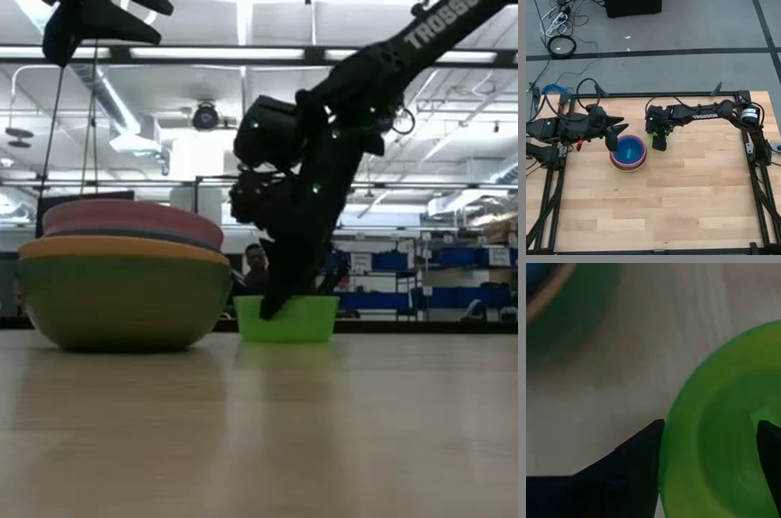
Quick check: fingertips to the lime green bowl at (777, 405), along the approach axis, how far? Reply in plain English.
That'd be 2.4cm.
For a straight-on approach to the lime green bowl at (777, 405), what lateral and vertical repositioning does the gripper need first? Reply in plain English.
4.1cm to the right and 0.2cm up, roughly.
